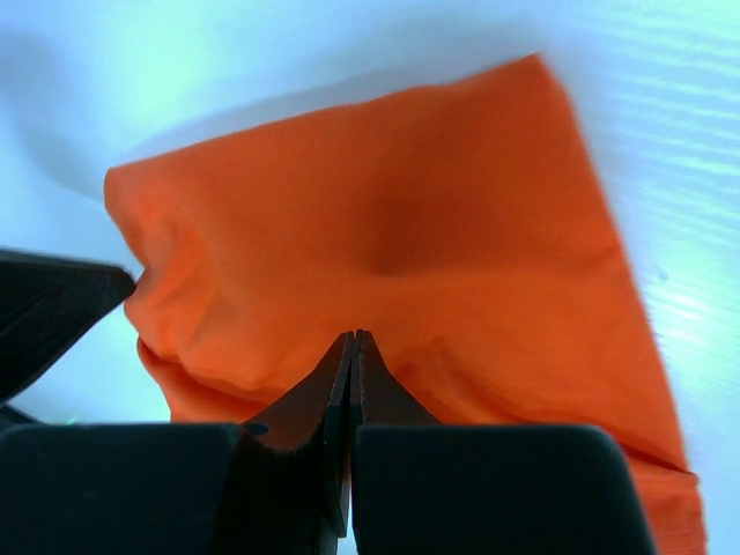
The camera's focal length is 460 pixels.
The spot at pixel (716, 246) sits 16 cm from the camera.
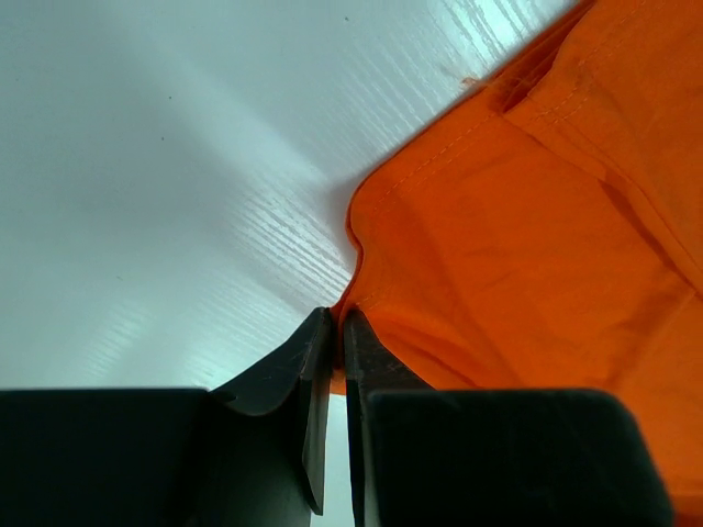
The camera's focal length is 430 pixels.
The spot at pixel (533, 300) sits 23 cm from the camera.
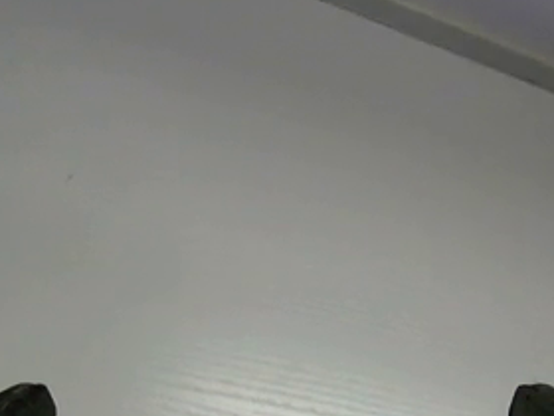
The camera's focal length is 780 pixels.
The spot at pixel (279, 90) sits 55 cm from the camera.
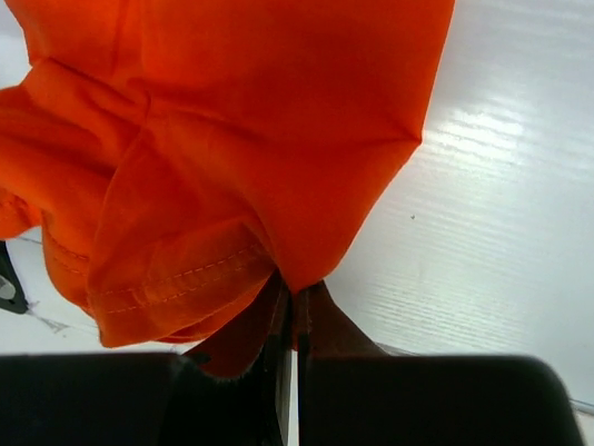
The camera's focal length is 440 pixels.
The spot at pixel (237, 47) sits 17 cm from the camera.
